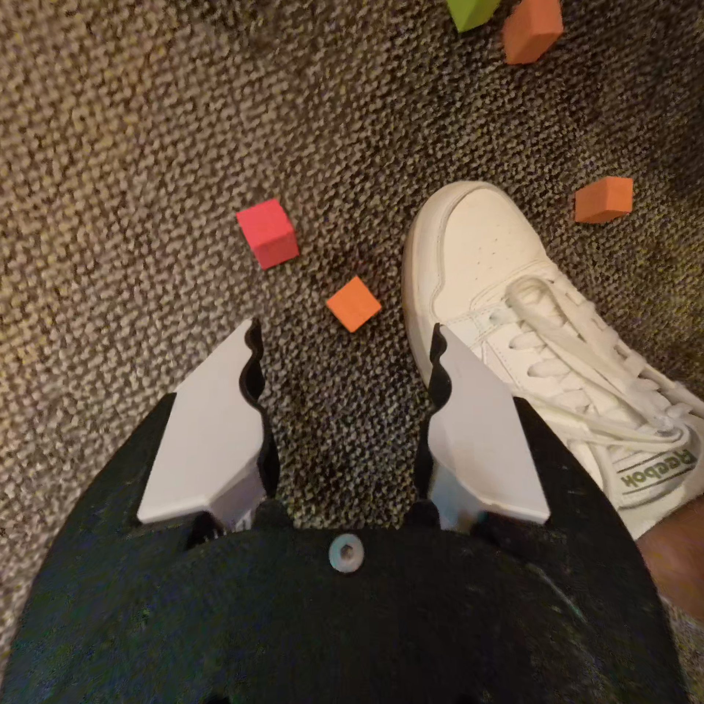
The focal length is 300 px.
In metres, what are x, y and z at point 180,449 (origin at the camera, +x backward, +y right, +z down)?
(-0.072, -0.042, 0.024)

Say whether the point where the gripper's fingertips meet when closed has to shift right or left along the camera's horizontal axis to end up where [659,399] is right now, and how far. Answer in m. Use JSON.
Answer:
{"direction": "right", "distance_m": 0.154}

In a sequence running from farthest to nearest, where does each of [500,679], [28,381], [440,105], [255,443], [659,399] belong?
[440,105]
[28,381]
[659,399]
[255,443]
[500,679]

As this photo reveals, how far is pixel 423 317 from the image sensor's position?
0.638ft

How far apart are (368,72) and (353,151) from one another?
0.183 feet

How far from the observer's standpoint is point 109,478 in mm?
66

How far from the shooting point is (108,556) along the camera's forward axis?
0.053m

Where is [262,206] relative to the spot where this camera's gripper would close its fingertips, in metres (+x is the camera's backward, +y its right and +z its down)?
(-0.019, -0.052, -0.070)

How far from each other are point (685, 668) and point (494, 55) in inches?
23.67

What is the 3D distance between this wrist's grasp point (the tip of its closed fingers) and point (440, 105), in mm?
191

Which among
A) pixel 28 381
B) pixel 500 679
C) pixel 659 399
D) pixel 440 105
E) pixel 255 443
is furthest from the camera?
pixel 440 105

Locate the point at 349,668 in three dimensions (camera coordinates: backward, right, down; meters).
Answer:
(-0.039, 0.000, 0.042)

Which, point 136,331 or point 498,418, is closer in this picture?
point 498,418

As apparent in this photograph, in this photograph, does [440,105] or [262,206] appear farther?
[440,105]

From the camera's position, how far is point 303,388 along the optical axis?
20.7cm

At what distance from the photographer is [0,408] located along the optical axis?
16.9 cm

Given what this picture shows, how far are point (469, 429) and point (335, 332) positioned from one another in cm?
14.3

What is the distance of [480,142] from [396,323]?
0.155 m

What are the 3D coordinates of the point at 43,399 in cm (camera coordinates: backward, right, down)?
(-17.4, -18.1, 2.8)

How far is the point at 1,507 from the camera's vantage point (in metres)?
0.171

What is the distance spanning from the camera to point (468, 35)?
0.718ft

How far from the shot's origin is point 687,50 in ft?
0.865

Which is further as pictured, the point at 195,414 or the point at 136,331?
the point at 136,331

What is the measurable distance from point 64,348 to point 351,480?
7.87 inches

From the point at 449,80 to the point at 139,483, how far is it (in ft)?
0.986

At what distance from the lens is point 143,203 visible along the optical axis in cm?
18.0

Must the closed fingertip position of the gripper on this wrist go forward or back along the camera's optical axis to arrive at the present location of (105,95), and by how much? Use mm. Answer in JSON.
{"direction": "forward", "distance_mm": 20}
